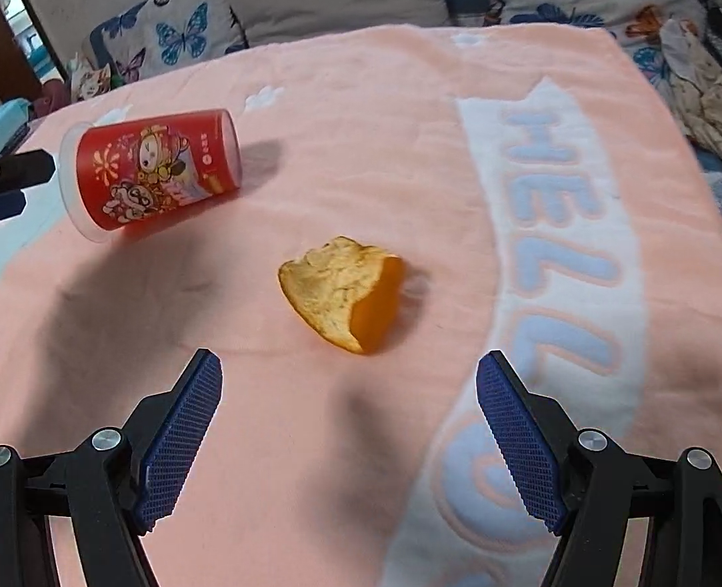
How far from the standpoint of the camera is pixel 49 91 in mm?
1057

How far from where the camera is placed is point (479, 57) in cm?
31.1

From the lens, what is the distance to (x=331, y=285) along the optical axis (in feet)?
0.58

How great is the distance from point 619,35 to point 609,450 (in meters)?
1.01

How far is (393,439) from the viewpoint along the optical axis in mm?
155

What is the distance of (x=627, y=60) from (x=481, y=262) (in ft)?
0.91

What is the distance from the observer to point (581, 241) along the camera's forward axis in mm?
187

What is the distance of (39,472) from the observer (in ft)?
0.21

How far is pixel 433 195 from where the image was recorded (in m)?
0.23

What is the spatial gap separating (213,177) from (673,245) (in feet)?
0.89

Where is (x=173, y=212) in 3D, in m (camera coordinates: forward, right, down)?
(0.269, -0.134, -0.056)

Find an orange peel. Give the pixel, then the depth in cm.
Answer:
[343, 292], 16.9 cm

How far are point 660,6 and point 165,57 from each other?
1.41 m

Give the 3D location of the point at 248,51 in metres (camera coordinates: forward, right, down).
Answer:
(0.431, -0.140, -0.298)

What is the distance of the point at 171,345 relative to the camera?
0.20m

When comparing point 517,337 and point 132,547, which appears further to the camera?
point 517,337

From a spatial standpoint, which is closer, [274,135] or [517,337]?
[517,337]

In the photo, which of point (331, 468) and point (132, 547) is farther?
point (331, 468)
